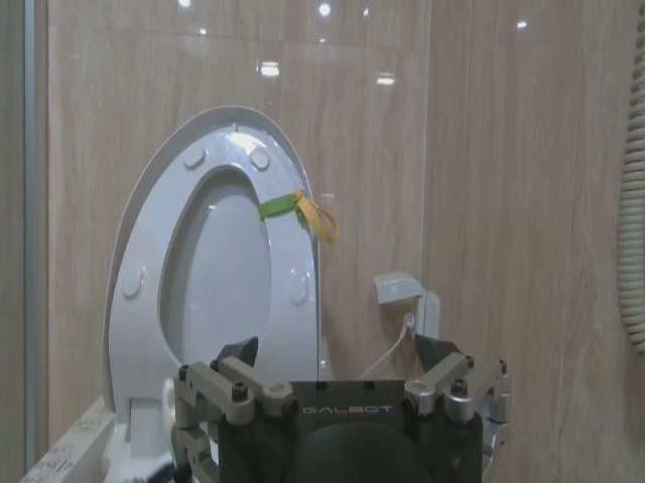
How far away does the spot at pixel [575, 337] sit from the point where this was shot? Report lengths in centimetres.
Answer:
about 39.1 centimetres
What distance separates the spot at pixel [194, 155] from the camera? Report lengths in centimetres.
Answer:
about 65.0 centimetres
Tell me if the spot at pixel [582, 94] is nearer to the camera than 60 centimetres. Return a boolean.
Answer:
true
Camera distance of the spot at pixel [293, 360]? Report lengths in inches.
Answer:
about 22.9 inches
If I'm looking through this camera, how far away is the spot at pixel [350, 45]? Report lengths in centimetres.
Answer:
about 93.8 centimetres
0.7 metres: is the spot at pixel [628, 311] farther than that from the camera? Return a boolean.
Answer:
false
